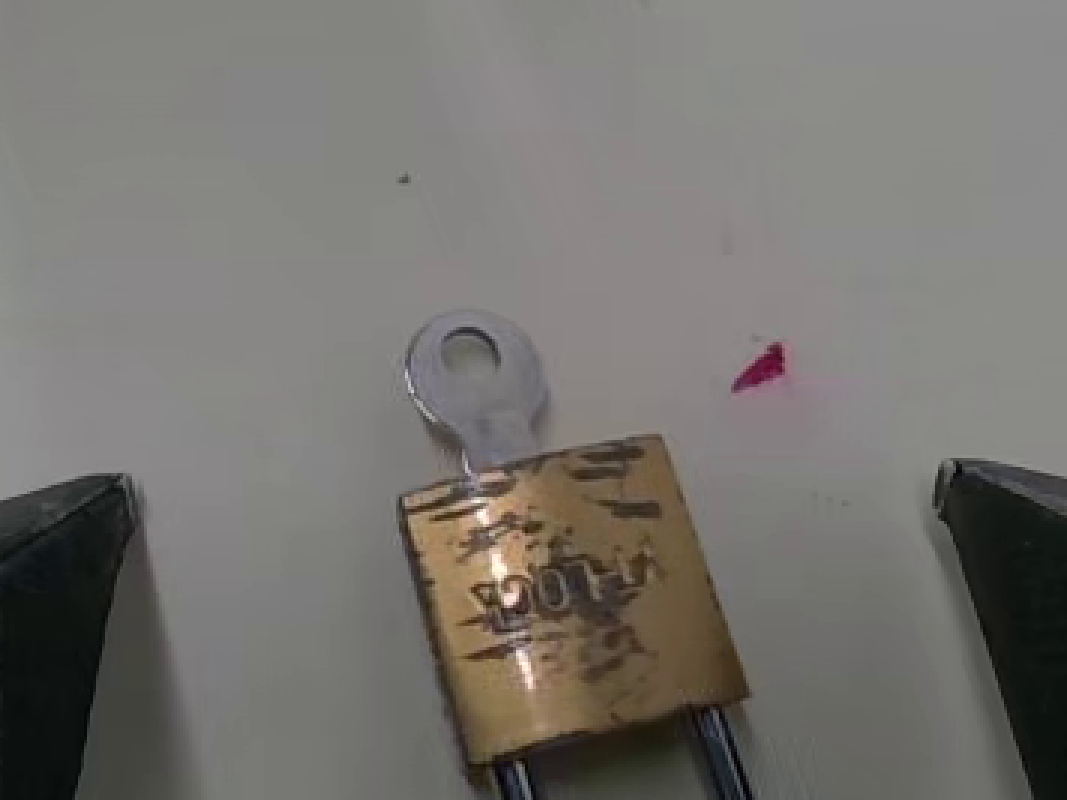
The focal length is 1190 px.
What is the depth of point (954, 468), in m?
0.10
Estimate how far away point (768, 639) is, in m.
0.10
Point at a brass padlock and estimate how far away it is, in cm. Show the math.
Location: (564, 588)
Opposite edges: (443, 684), (714, 596)
Size in the image = √((714 - 443)² + (684 - 596)²) = 285 px
Actual size ≈ 2.3 cm
Depth = focal length × actual size / size in the image = 1190 × 2.3 / 285 = 9.6 cm
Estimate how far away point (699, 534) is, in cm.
10.5
